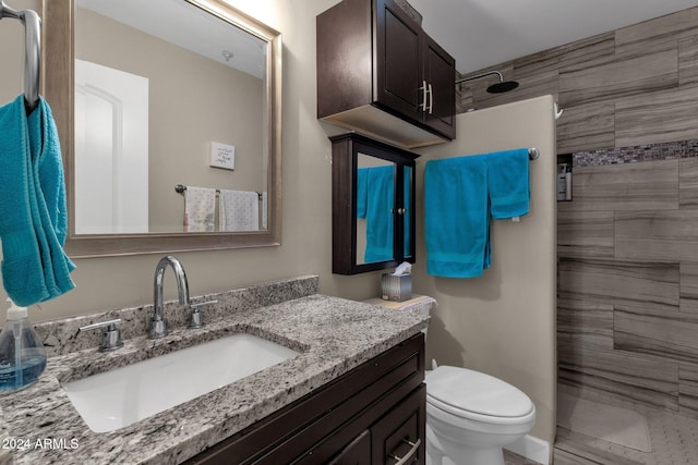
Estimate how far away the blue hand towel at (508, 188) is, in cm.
172.4
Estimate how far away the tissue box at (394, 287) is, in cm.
170.4
